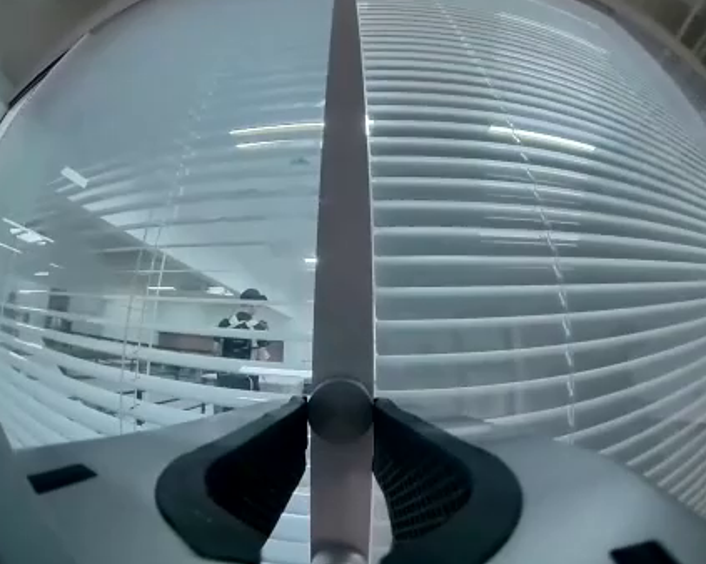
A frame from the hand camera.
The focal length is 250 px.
[INFO] d_depth(point column 393, row 439, point column 421, row 483): 2.3cm
[INFO] which farther point column 331, row 324 vs point column 431, row 454: point column 331, row 324
[INFO] measured depth of point column 426, row 486: 6.9cm
[INFO] camera range to point column 404, row 489: 8.2cm
